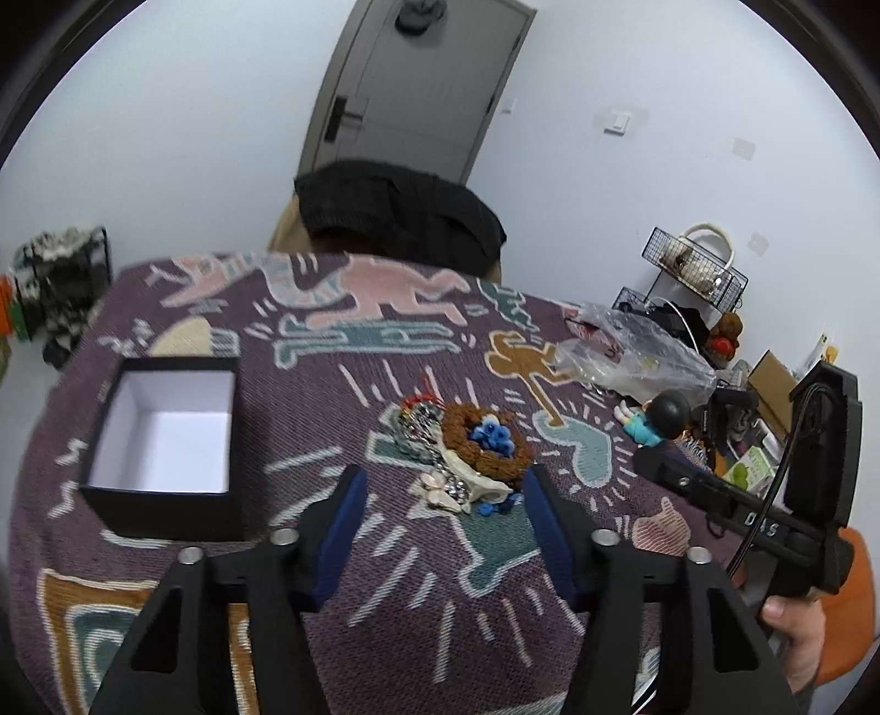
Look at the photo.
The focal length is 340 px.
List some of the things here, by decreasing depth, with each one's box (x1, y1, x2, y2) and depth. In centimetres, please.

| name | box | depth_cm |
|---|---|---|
| black wire basket | [612, 287, 650, 312] | 77.7 |
| black jacket | [295, 160, 506, 276] | 65.7 |
| black wire basket | [642, 228, 748, 313] | 60.6 |
| brown plush toy | [705, 312, 743, 361] | 59.4 |
| clear plastic bag | [556, 303, 717, 408] | 43.1 |
| silver chain jewelry | [392, 401, 470, 504] | 29.1 |
| brown scrunchie | [442, 403, 534, 488] | 28.2 |

